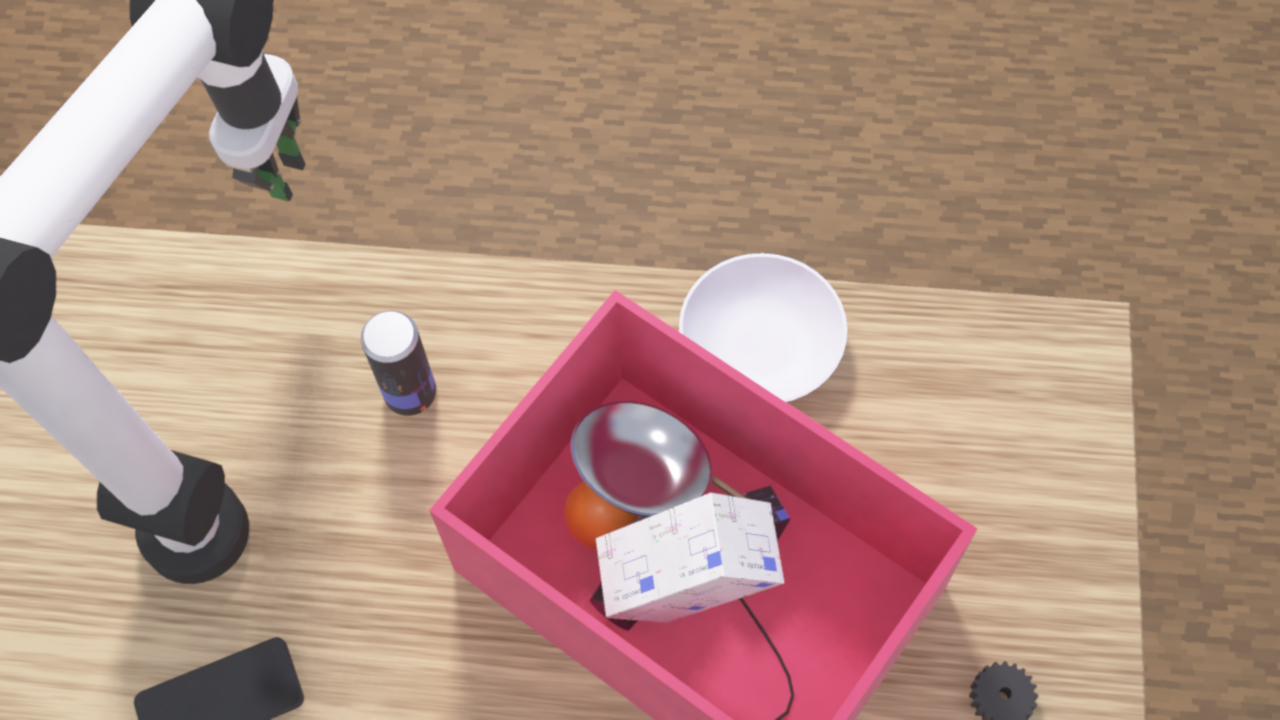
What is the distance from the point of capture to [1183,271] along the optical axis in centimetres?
250.8

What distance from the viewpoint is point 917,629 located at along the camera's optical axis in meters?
1.460

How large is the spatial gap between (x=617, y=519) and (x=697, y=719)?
216 mm

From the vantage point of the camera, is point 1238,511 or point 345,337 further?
point 1238,511

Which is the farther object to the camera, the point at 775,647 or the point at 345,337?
the point at 345,337

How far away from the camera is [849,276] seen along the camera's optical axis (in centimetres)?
251.6

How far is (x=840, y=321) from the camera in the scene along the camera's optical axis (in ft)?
5.099

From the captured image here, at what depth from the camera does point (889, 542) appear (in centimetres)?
145.2

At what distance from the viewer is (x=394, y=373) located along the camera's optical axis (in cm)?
146.4

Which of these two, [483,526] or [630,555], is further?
[483,526]

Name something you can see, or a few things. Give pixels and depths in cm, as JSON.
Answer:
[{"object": "can", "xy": [399, 362], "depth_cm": 144.6}]

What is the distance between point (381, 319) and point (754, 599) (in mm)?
431

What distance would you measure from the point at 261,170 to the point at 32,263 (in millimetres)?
441

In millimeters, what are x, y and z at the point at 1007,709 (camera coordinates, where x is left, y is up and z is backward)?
(-326, -310, -1407)

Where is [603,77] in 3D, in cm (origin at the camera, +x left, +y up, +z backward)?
(6.2, 47.8, -268.4)

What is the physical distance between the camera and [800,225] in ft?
8.387

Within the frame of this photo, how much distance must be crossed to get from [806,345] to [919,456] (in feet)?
0.515

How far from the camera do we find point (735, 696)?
1434mm
